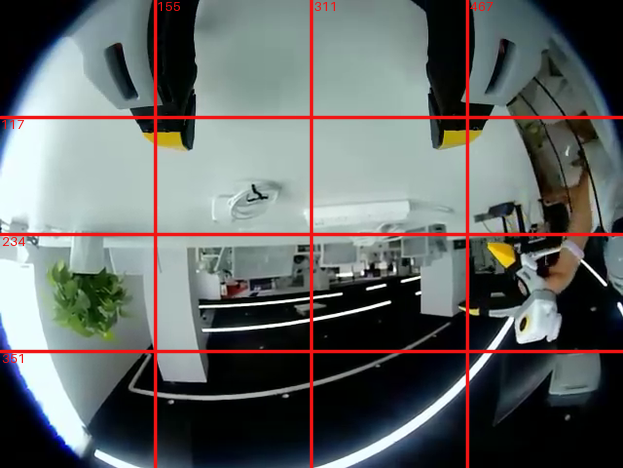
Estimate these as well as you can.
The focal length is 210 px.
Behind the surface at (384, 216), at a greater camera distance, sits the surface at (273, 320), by 3.98 metres.
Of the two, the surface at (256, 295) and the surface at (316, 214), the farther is the surface at (256, 295).
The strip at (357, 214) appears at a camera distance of 0.39 metres.
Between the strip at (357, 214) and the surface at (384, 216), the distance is 0.07 metres.
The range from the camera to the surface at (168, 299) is 2.32 metres.
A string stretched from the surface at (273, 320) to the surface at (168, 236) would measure 4.29 metres.
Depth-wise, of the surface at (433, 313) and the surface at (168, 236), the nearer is the surface at (168, 236).
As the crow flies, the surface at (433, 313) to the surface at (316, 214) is 4.95 metres.
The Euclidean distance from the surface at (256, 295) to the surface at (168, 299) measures 2.43 metres.
